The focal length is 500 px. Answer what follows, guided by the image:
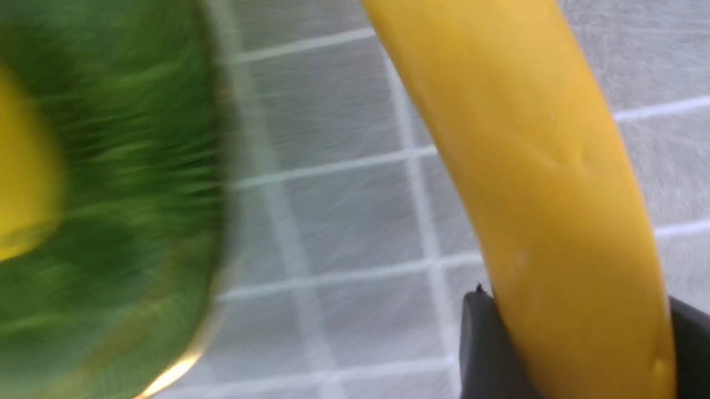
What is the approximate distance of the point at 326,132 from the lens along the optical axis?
0.188m

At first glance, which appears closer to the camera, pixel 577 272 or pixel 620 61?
pixel 577 272

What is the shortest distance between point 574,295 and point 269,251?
0.140 m

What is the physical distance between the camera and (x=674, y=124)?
169mm

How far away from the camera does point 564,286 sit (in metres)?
0.080

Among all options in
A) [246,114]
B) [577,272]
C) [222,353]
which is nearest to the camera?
[577,272]

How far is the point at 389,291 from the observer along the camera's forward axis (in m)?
0.199

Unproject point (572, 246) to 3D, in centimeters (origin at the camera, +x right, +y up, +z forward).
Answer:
(3.2, -0.6, 7.9)

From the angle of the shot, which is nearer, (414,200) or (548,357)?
(548,357)

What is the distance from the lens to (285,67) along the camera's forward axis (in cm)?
18.5

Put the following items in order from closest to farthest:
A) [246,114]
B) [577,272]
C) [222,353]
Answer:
[577,272] < [246,114] < [222,353]

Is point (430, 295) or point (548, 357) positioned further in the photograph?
point (430, 295)

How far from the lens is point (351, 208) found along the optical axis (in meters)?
0.194

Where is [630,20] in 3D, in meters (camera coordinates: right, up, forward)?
(0.086, 0.061, 0.164)

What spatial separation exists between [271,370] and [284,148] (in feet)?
0.307

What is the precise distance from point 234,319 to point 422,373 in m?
0.081

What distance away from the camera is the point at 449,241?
0.632ft

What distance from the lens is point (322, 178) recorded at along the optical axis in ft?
0.630

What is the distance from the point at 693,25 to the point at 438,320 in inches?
5.30

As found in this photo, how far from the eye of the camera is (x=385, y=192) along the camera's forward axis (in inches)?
7.51

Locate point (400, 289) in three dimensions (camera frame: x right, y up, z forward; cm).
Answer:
(1.4, -3.2, 19.9)

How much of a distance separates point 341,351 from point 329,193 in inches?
2.60

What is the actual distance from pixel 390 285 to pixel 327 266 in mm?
26
